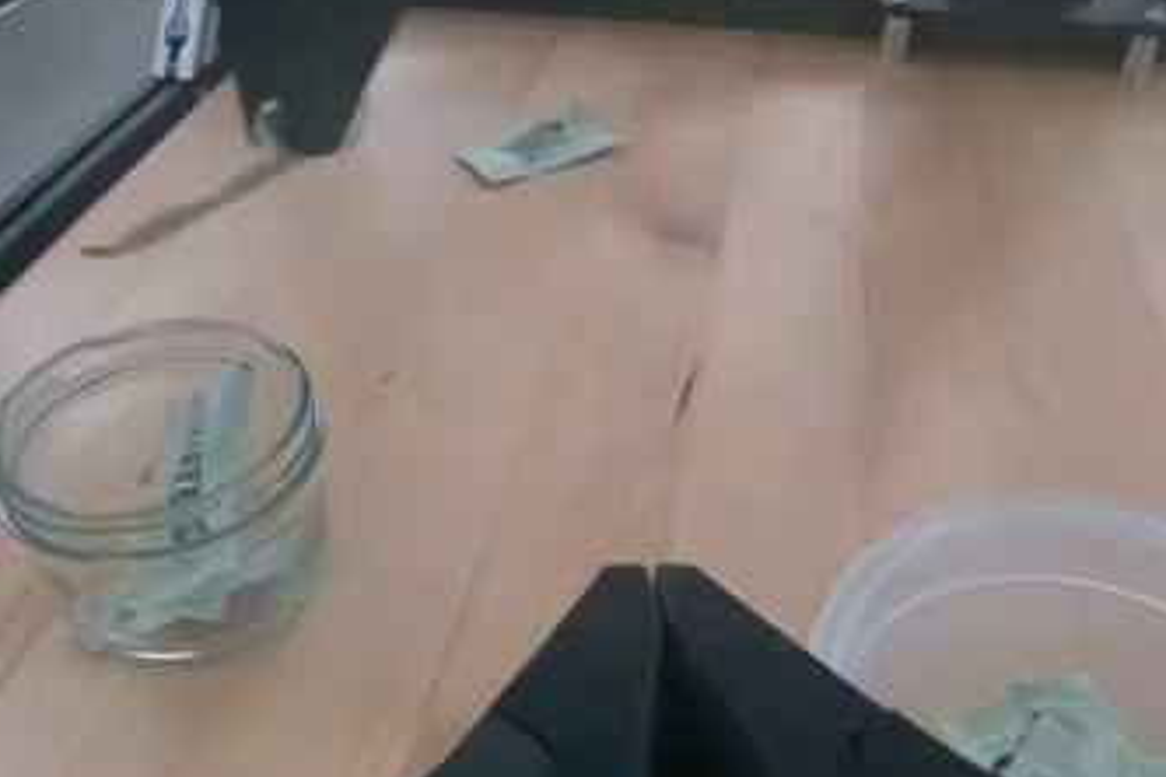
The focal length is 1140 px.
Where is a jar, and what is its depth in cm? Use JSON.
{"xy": [155, 435], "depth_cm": 27.3}
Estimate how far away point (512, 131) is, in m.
0.461
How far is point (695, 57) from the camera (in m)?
0.517
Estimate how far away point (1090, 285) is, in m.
0.373
